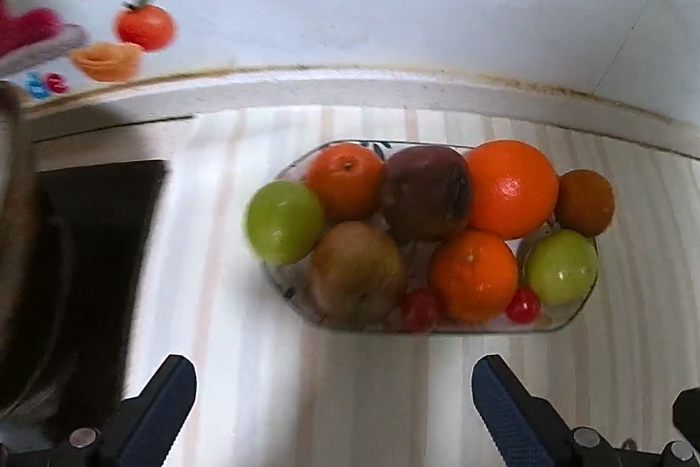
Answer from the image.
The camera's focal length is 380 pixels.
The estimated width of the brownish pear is 6.5cm.
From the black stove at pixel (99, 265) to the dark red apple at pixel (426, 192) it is 29.1cm.
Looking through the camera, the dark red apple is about 23.3cm away.
